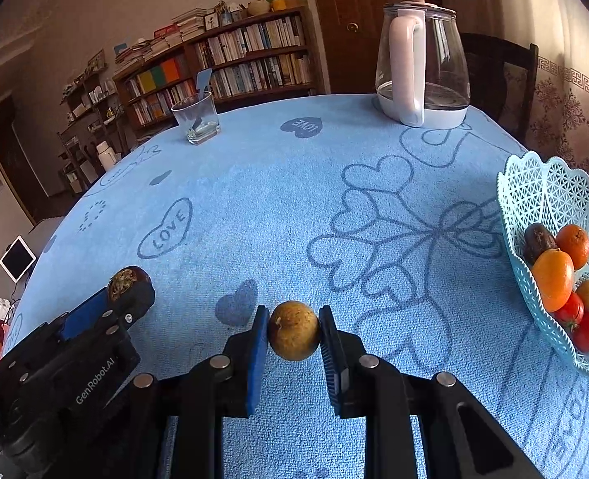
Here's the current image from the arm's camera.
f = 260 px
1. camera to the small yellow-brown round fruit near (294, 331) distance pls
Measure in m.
That's 0.104 m.
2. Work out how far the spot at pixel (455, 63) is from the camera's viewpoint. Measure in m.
It's 0.238 m away.
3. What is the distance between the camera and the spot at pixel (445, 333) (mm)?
Maybe 126 mm.
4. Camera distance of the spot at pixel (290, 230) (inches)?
About 8.2 in from the camera.
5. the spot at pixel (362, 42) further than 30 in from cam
yep
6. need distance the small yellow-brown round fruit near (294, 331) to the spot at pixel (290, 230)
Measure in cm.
Close to 11.4 cm.
